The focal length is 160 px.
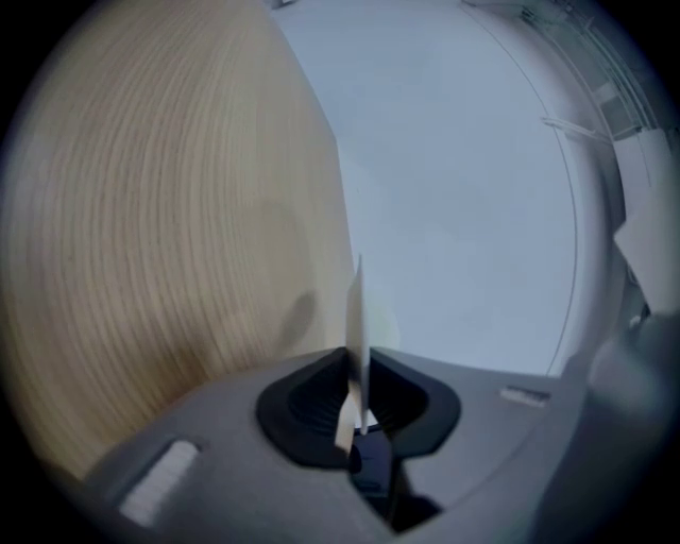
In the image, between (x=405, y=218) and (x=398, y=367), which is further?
(x=405, y=218)

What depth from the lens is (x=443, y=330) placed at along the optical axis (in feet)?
2.14

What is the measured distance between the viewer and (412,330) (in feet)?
2.20

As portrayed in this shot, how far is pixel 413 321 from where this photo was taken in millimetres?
661

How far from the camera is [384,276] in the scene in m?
0.64

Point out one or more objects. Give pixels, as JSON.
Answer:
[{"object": "plate", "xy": [357, 308]}]

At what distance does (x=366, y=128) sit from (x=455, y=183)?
437mm

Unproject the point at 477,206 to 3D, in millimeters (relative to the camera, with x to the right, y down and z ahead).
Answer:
(565, -270, 535)

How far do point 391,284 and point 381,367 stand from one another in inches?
23.24

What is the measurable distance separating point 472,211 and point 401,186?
32.4cm

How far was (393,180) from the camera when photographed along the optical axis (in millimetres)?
567

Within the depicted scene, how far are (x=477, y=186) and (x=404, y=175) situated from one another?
0.33 metres

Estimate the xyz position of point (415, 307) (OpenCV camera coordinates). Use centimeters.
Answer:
(31.2, 16.0, 64.8)

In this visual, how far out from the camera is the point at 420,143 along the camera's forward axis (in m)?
0.52

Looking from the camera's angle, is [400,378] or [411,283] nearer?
[400,378]

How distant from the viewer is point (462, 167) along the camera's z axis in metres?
0.51

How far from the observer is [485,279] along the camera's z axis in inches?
22.95
